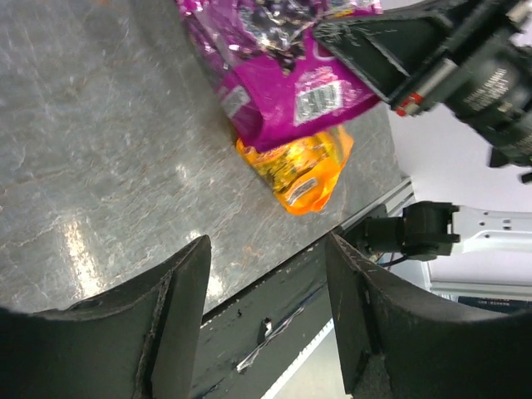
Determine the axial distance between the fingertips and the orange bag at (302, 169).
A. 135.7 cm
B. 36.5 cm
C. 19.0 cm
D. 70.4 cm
C
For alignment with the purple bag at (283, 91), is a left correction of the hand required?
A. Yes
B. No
B
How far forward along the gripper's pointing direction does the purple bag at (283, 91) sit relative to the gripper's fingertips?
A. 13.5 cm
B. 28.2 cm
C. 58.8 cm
A
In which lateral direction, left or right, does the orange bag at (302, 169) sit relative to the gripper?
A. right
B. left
A
